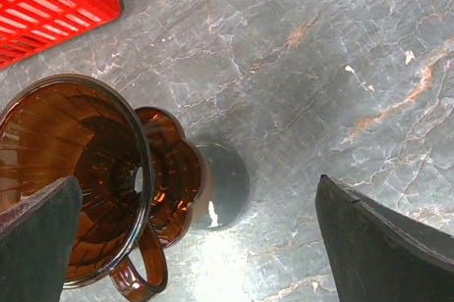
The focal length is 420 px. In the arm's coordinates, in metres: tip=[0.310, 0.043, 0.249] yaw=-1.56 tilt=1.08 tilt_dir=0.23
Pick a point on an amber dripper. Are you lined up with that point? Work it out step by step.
Amber dripper: pixel (70, 131)
Where the gripper would land if it went straight down: (304, 196)
Offset right in the image ≈ -0.104 m
Offset up in the image ≈ 0.037 m
Image right, in the arm's axes = (cos(yaw), sin(yaw)) = (cos(-1.56), sin(-1.56)) = (0.011, -1.000)
Image up, in the arm's axes = (-sin(yaw), cos(yaw)) = (1.000, 0.011)
Move = offset right · image right + offset up · image up = -0.104 · (0.011, -1.000) + 0.037 · (1.000, 0.011) = (0.036, 0.104) m
New position = tip + move = (0.310, 0.043) + (0.036, 0.104) = (0.346, 0.147) m
Length of the move = √(0.036² + 0.104²) = 0.110 m
Lined up (within 0.02 m)? 0.110 ≥ 0.02, so no
